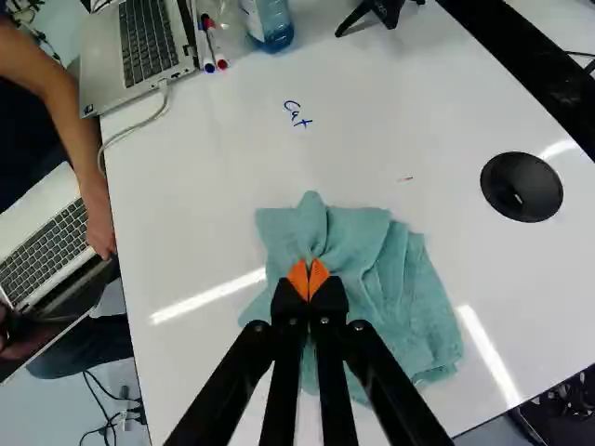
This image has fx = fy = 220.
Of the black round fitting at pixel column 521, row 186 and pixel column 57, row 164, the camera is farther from pixel column 57, row 164.
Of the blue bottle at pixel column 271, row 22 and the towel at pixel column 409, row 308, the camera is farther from the blue bottle.
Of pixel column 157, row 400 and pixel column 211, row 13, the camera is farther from pixel column 211, row 13.
